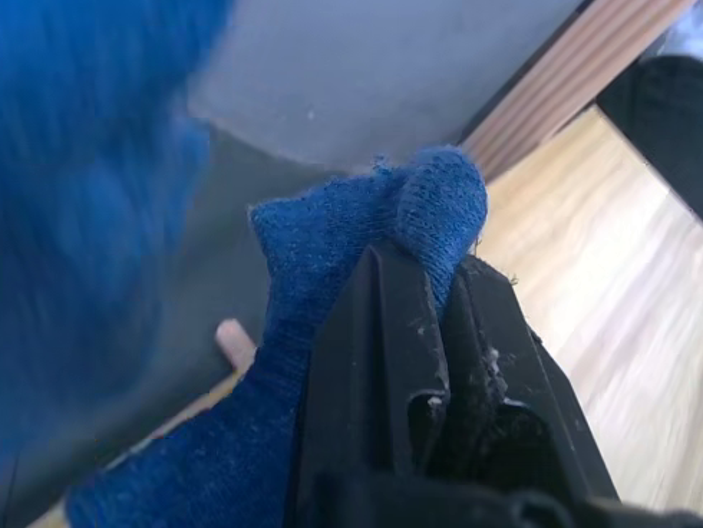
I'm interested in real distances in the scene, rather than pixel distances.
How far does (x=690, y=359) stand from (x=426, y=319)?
302 mm

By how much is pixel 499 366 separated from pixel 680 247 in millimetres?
359

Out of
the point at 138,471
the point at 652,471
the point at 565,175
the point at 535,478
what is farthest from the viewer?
the point at 565,175

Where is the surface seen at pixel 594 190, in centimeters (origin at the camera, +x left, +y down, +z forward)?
(-16.4, -5.0, 37.1)

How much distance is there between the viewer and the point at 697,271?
35.5 cm

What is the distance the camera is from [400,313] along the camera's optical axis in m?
0.072

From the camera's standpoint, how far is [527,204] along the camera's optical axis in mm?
339

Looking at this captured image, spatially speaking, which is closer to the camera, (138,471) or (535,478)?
(535,478)

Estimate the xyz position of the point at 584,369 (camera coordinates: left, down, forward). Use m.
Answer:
(-0.117, 0.053, 0.282)

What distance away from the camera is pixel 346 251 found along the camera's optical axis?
0.110 metres

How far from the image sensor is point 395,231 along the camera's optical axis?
98 millimetres

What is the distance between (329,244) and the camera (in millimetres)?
113

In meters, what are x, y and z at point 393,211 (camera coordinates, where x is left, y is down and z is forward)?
(-0.008, -0.010, 0.105)

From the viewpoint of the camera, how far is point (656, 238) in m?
0.360

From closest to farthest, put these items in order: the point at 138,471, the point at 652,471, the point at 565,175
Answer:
the point at 138,471, the point at 652,471, the point at 565,175

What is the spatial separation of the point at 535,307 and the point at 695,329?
111 mm

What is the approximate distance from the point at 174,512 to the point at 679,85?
105.2 cm

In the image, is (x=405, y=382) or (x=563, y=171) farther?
(x=563, y=171)

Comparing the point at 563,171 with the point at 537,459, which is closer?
the point at 537,459

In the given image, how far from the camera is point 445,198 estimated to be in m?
0.098

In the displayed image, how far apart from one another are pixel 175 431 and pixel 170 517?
0.050 feet

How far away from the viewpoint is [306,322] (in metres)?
0.107
